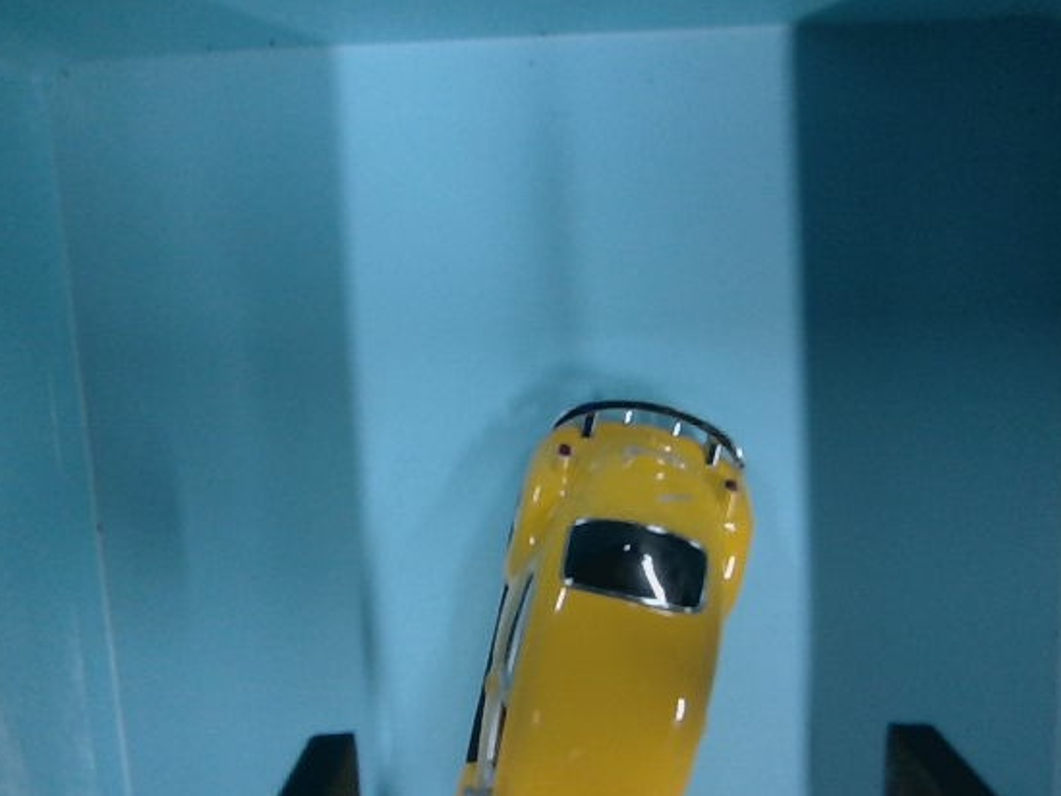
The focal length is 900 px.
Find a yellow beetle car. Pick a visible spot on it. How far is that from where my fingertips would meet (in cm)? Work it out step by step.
Where the fingertips would meet: pixel (615, 752), depth: about 16.0 cm
Yellow beetle car: pixel (632, 524), depth: about 16.5 cm
Ahead = object depth - fingertip depth = 16.5 - 16.0 = 0.5 cm
Right of the fingertips: about 0.4 cm
Down from the fingertips: about -4.0 cm
Total distance = sqrt(ahead^2 + right^2 + down^2) = sqrt(0.5^2 + 0.4^2 + (-4.0)^2) = 4.1 cm
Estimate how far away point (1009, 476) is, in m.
0.200
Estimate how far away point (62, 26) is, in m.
0.169
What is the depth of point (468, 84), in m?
0.189
